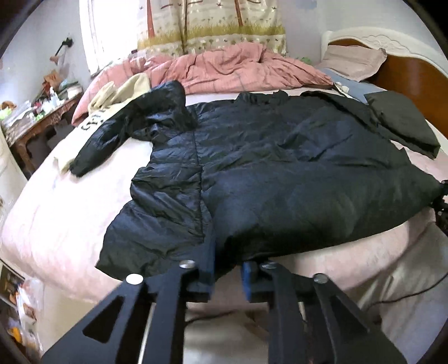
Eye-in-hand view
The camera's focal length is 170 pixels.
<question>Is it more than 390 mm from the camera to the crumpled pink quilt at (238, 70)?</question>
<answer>yes</answer>
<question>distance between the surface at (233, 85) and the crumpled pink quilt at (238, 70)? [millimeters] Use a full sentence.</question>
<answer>Measured point to point, the surface at (233, 85) and the crumpled pink quilt at (238, 70) are 140 mm apart.</answer>
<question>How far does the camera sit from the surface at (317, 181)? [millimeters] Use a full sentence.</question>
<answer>The surface at (317, 181) appears at a camera distance of 146 mm.</answer>
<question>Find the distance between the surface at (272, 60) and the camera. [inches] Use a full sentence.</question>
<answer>From where the picture was taken, the surface at (272, 60) is about 27.3 in away.</answer>
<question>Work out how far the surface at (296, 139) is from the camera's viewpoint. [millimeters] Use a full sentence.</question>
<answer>The surface at (296, 139) appears at a camera distance of 282 mm.</answer>
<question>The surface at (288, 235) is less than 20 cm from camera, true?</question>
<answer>yes</answer>
